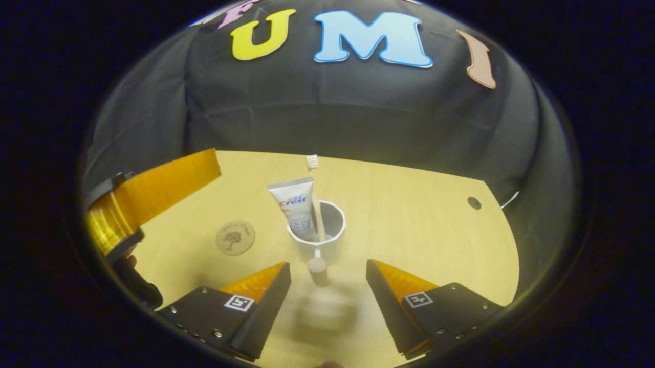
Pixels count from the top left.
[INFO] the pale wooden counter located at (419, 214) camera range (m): 0.325
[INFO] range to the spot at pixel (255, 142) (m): 0.637
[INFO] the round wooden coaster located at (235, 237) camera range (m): 0.276
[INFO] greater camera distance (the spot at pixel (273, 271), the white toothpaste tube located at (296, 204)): white toothpaste tube located at (296, 204)
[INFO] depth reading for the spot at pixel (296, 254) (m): 0.262
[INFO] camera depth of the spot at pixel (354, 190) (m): 0.401
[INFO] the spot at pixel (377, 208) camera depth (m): 0.349
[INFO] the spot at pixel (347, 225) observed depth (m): 0.316
